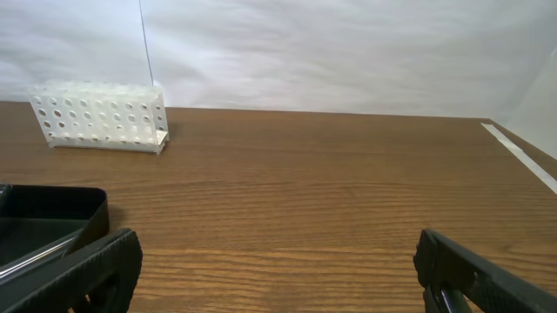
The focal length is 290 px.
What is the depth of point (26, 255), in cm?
27.9
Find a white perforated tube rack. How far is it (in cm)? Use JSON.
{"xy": [103, 116], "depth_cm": 42.4}
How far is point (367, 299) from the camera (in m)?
0.27
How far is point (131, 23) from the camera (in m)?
0.52
